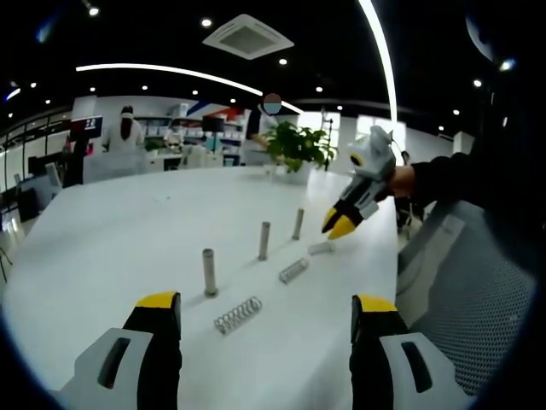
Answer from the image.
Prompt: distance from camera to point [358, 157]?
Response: That's 25.4 centimetres.

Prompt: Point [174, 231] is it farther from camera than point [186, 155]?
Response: no

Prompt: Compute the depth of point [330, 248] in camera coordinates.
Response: Roughly 32.2 centimetres.

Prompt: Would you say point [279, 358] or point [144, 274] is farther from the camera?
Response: Point [144, 274] is further away.

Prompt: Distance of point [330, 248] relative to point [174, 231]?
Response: I'd say 30.0 centimetres.

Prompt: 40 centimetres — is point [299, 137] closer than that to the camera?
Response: no

